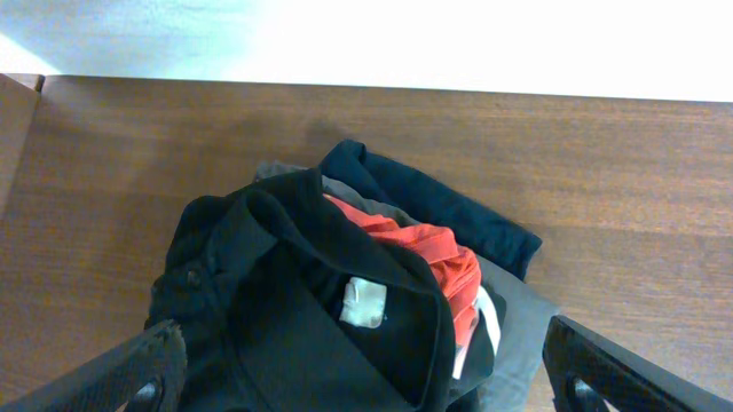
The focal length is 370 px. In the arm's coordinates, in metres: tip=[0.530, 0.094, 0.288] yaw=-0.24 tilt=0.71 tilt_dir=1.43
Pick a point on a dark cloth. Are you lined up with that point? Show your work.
Dark cloth: pixel (387, 182)
Where the gripper would land, going straight down: (383, 316)
Offset right in the picture ≈ -0.001 m
Offset up in the picture ≈ 0.130 m
Picture right, in the arm's axes = (cos(yaw), sin(yaw)) = (cos(-0.24), sin(-0.24)) = (0.971, -0.238)
Picture up, in the arm's axes = (-sin(yaw), cos(yaw)) = (0.238, 0.971)
Move = offset right × picture right + offset up × picture up = -0.001 × (0.971, -0.238) + 0.130 × (0.238, 0.971) = (0.030, 0.126) m
New position = tip + move = (0.530, 0.094) + (0.030, 0.126) = (0.560, 0.220) m
Distance to move = √(0.030² + 0.126²) = 0.130 m
Lined up (within 0.02 m)? 0.130 ≥ 0.02, so no
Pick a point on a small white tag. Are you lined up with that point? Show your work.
Small white tag: pixel (364, 293)
Where the gripper would land, going straight down: (383, 316)
Offset right in the picture ≈ -0.012 m
Offset up in the picture ≈ 0.014 m
Picture right, in the arm's axes = (cos(yaw), sin(yaw)) = (cos(-0.24), sin(-0.24)) = (0.971, -0.238)
Picture up, in the arm's axes = (-sin(yaw), cos(yaw)) = (0.238, 0.971)
Move = offset right × picture right + offset up × picture up = -0.012 × (0.971, -0.238) + 0.014 × (0.238, 0.971) = (-0.008, 0.016) m
New position = tip + move = (0.530, 0.094) + (-0.008, 0.016) = (0.522, 0.110) m
Distance to move = √((-0.008)² + 0.016²) = 0.018 m
Lined up (within 0.02 m)? 0.018 < 0.02, so yes
